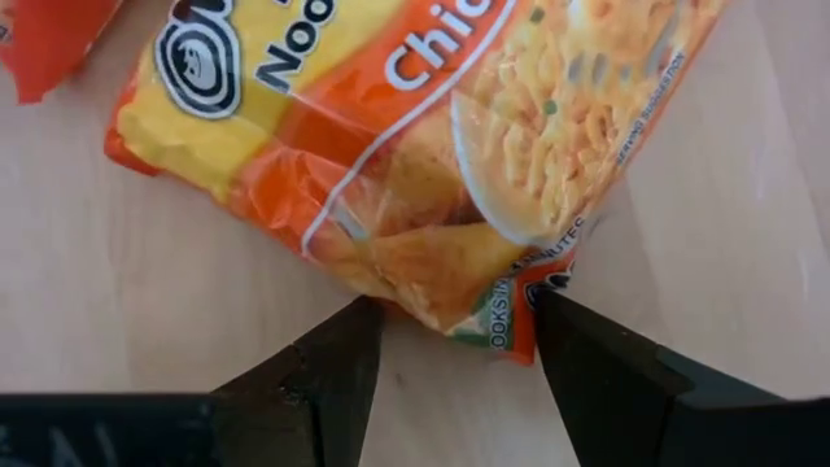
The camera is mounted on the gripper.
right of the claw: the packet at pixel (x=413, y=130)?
no
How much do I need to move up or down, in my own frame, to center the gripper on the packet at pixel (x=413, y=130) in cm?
4.6 cm up
